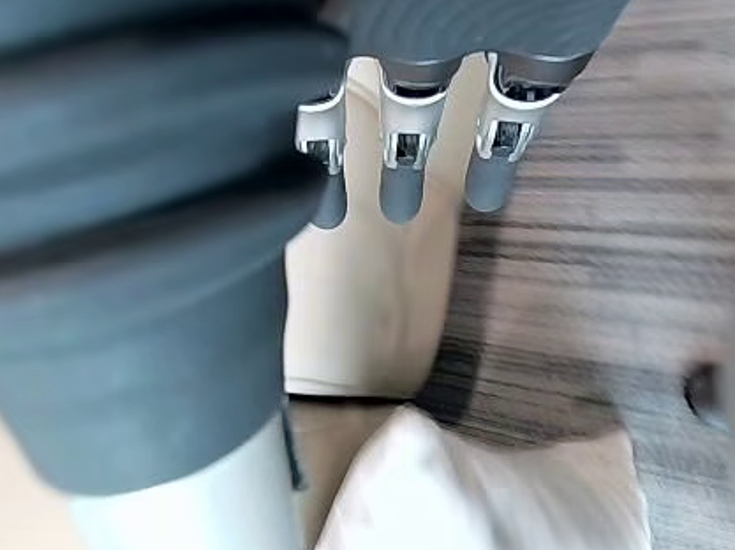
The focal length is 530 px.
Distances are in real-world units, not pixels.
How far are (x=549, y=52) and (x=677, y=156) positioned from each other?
56.4cm

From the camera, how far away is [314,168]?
66 millimetres

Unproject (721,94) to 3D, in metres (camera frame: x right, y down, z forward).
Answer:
(0.367, -0.187, 0.548)

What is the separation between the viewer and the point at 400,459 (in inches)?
10.36

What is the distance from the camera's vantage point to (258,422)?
2.56 inches

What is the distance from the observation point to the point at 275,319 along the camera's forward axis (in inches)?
2.58

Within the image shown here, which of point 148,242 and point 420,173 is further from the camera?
point 420,173

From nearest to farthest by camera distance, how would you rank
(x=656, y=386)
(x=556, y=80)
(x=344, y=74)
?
1. (x=344, y=74)
2. (x=556, y=80)
3. (x=656, y=386)

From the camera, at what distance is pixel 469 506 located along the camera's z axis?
10.36 inches

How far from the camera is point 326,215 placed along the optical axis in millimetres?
160

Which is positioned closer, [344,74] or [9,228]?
[9,228]

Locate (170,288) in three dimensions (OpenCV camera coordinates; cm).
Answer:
(-1.9, 0.1, 5.1)

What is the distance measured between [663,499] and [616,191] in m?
0.315

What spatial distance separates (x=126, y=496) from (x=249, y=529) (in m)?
0.016

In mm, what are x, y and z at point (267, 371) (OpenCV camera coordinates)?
(-12, 12, 65)

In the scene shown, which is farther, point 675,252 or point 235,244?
point 675,252

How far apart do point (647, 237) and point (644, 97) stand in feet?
0.510

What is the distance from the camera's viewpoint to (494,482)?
10.94 inches

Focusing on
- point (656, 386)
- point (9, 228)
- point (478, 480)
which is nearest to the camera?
point (9, 228)

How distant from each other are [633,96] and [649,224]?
147 millimetres

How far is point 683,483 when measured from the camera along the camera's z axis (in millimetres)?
520

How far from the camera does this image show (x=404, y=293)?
0.426m

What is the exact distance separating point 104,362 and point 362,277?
1.044ft
